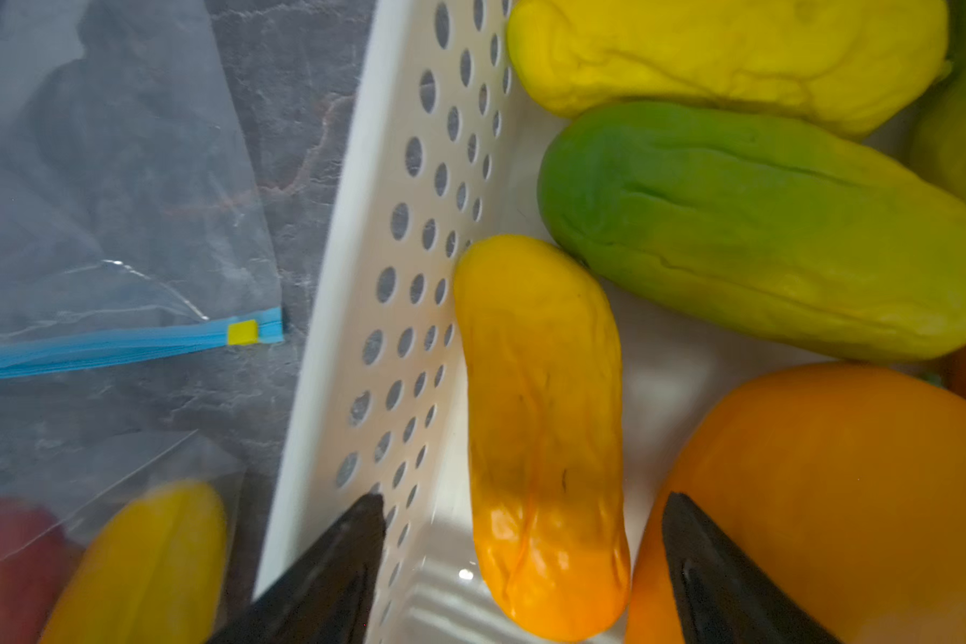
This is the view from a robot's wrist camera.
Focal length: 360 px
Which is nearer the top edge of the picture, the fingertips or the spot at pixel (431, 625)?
The fingertips are nearer the top of the picture than the spot at pixel (431, 625).
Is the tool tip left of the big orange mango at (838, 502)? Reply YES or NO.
YES
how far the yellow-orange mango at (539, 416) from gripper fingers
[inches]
Around 1.0 in, I'd say.
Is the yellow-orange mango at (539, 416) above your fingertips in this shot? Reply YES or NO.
YES.
